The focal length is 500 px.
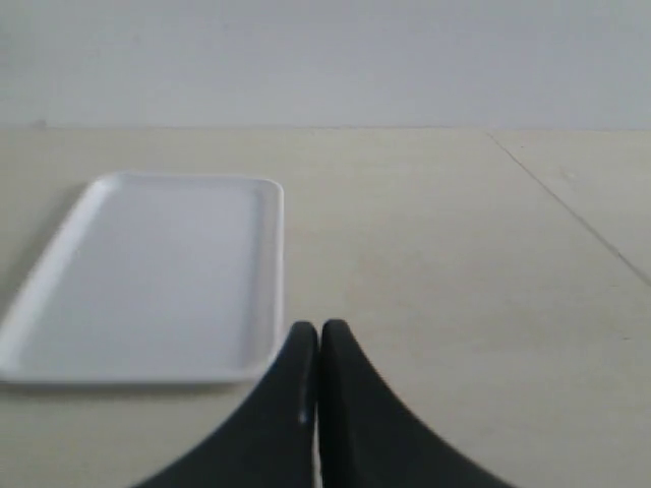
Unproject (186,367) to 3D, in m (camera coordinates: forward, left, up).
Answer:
(0.332, 0.090, -0.095)

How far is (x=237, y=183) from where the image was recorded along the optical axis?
0.526 meters

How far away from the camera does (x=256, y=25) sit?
0.596 m

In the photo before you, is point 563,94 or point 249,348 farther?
point 563,94

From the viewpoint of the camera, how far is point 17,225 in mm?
448

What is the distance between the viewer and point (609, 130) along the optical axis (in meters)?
0.729

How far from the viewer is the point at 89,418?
30.1cm

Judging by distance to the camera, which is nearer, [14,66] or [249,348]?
[249,348]

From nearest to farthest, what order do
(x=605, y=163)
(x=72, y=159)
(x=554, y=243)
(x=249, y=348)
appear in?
(x=249, y=348)
(x=554, y=243)
(x=72, y=159)
(x=605, y=163)

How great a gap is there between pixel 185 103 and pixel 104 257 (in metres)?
0.285

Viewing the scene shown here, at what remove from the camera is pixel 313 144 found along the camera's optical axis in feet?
2.059

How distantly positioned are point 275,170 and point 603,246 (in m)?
0.339

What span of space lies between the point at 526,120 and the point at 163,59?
0.494 metres

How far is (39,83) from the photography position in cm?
60.1

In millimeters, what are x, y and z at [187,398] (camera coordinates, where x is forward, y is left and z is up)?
(314, 84, -109)

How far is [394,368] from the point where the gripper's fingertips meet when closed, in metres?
0.234

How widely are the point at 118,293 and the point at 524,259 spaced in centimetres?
34.3

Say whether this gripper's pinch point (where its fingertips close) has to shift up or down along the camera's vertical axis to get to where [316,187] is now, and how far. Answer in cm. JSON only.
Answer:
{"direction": "up", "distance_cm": 7.0}

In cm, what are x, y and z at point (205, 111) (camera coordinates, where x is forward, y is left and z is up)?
(64.8, 15.1, 14.4)

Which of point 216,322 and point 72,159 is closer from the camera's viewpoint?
point 216,322

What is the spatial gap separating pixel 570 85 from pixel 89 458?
70.0 cm

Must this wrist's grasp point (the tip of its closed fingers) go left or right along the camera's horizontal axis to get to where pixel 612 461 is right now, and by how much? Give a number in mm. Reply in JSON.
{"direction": "right", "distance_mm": 166}

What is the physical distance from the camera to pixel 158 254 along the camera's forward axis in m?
0.425

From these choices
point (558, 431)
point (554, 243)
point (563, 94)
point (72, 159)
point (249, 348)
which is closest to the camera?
point (558, 431)

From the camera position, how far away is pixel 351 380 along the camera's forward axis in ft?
0.289

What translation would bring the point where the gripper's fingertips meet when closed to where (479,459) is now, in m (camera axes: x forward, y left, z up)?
(0.168, -0.089, -0.102)

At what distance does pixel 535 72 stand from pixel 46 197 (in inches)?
23.93
